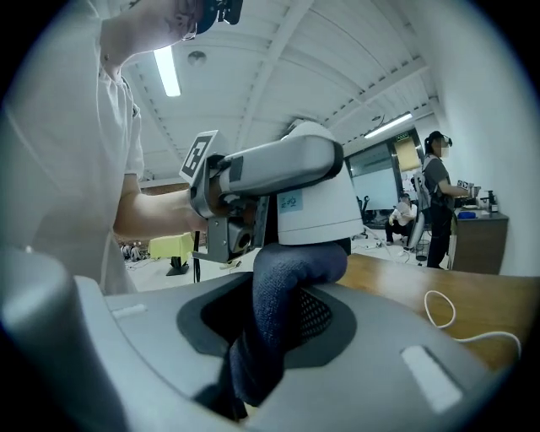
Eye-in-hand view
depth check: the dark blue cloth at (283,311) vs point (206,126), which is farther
point (206,126)
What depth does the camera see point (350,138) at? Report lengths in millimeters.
about 3197 millimeters
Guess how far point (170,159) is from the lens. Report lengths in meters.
about 3.146 meters
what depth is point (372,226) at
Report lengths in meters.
about 3.309 meters
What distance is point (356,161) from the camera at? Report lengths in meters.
about 3.779 meters
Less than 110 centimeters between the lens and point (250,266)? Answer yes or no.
no
